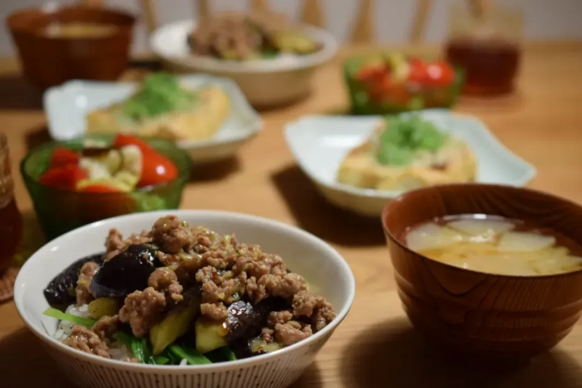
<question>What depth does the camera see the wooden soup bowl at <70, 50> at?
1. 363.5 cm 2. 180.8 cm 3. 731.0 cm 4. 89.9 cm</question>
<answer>4</answer>
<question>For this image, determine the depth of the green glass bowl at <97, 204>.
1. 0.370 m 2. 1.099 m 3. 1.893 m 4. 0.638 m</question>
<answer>4</answer>
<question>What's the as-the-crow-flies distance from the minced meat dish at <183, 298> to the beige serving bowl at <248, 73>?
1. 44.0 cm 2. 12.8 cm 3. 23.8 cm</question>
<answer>1</answer>
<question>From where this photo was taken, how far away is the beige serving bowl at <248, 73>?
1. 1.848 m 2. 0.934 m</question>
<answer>2</answer>
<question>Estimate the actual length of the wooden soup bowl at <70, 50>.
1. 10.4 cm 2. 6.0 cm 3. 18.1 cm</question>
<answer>1</answer>
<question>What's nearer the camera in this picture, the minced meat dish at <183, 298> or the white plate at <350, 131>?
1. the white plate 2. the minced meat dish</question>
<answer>2</answer>
